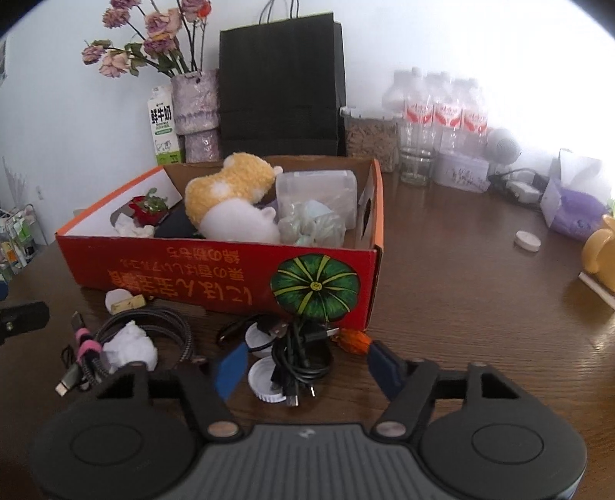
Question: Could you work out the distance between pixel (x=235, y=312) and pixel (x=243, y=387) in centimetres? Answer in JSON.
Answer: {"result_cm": 6.6}

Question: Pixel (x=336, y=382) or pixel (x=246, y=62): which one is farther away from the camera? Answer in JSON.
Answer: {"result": "pixel (x=246, y=62)"}

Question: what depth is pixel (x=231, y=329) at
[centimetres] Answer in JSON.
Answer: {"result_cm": 20.3}

